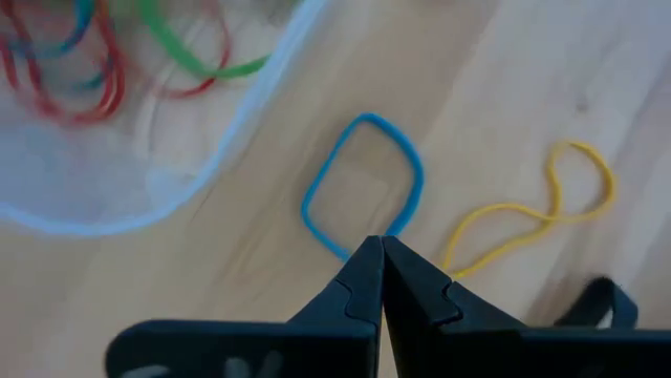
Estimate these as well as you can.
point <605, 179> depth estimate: 6.8 inches.
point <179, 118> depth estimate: 5.4 inches.
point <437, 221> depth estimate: 6.2 inches.
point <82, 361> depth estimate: 5.3 inches.
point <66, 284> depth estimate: 5.2 inches.
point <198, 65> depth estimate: 5.4 inches.
